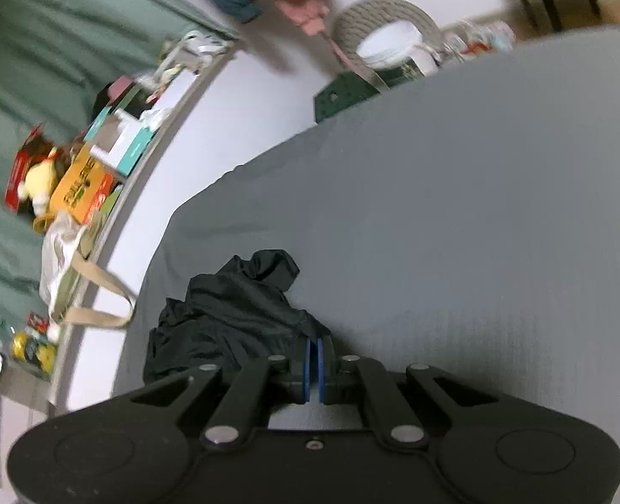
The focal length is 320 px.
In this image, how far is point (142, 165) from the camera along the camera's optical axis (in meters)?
0.702

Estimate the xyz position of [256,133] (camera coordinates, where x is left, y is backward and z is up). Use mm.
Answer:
(182, -1016, 402)

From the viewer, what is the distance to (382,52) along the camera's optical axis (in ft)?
2.907

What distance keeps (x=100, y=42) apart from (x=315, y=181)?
49.11 inches

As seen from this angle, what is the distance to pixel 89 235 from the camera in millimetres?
613

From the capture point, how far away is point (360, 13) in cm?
103.2

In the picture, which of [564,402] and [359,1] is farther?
[359,1]

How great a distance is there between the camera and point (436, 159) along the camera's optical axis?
25.1 cm

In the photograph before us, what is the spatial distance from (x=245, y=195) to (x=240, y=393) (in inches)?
16.77

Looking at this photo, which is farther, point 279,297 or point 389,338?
point 279,297

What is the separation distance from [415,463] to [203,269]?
460 mm

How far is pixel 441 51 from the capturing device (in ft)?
3.069

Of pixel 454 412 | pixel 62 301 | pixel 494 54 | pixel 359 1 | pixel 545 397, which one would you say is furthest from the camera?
pixel 359 1

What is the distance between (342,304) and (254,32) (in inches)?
49.04

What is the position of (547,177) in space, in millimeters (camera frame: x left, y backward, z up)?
(-164, -172, 55)

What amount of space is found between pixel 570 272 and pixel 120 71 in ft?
5.065

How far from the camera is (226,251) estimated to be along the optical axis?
43.8cm

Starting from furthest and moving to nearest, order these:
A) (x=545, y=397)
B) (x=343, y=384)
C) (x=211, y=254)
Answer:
(x=211, y=254) > (x=545, y=397) > (x=343, y=384)

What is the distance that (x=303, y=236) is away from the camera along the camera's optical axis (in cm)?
33.1

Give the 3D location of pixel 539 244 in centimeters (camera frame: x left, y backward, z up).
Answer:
(-14.2, -16.2, 0.7)

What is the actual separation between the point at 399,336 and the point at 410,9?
1350 millimetres

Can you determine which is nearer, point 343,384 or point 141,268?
point 343,384

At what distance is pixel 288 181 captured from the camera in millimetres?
402
